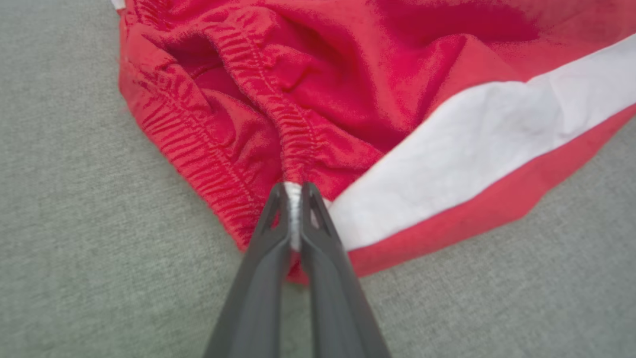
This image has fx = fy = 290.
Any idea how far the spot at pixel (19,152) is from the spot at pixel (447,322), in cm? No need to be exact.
Roughly 18 centimeters in a straight line.
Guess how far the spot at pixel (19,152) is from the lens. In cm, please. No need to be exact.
Roughly 11 centimeters.
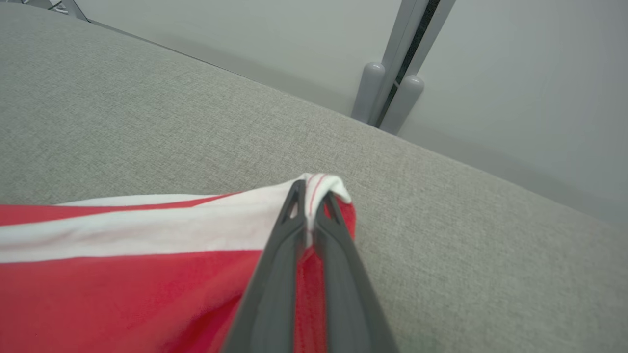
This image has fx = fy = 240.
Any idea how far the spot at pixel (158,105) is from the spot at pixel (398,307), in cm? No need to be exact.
Roughly 24 centimeters in a straight line.
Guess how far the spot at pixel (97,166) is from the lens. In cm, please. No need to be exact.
Roughly 17 centimeters.
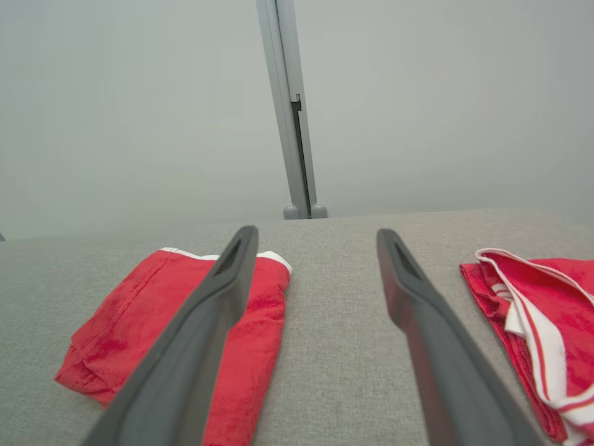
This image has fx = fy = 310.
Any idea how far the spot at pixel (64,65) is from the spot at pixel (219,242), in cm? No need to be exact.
Roughly 61 centimeters in a straight line.
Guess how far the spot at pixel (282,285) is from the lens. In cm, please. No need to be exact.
Roughly 29 centimeters.
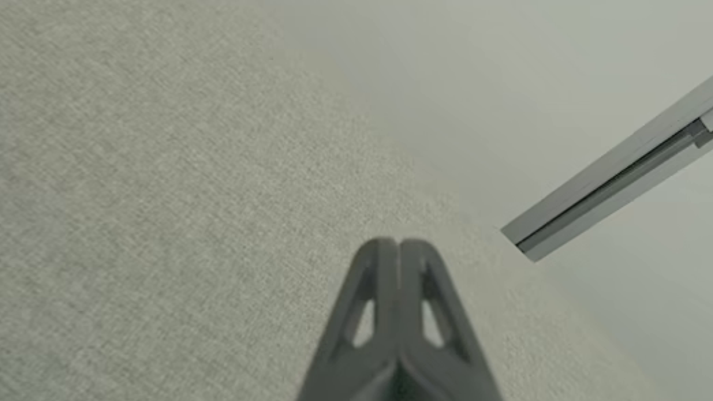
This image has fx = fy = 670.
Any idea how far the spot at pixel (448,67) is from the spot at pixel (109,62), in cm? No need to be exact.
Roughly 49 centimeters in a straight line.
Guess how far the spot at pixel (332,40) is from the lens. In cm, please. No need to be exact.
Roughly 73 centimeters.
